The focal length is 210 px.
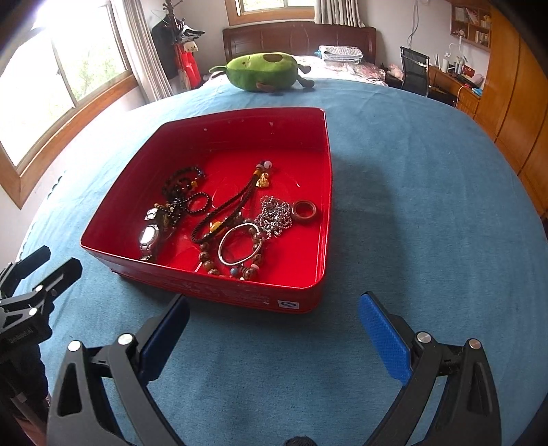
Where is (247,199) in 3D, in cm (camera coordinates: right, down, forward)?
(-3.0, -4.0, 23.9)

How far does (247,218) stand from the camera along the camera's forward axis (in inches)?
9.07

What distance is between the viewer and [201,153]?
30.9 cm

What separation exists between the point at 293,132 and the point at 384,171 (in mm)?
136

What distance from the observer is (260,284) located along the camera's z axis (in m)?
0.12

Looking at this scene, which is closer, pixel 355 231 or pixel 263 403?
pixel 263 403

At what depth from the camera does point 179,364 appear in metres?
0.15

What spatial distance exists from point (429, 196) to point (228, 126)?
295mm

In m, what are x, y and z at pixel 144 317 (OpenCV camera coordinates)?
(-0.134, 0.086, 0.178)

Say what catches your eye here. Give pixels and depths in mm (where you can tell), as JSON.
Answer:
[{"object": "brown ring", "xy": [304, 211]}, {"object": "blue cloth", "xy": [427, 205], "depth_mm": 213}, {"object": "brown bead bracelet", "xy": [209, 264]}, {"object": "silver bangle", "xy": [239, 244]}, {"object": "silver chain", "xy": [274, 214]}, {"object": "silver watch", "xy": [149, 236], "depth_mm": 208}]

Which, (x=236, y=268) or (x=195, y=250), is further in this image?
(x=195, y=250)

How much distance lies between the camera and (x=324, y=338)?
6.16 inches

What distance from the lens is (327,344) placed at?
15.3 cm

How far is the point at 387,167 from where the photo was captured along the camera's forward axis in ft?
0.83

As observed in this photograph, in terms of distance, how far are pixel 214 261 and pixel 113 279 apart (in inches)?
5.73

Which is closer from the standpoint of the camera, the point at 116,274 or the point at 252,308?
the point at 252,308

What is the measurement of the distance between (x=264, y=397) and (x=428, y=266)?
0.660 feet

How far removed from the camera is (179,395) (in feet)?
0.44
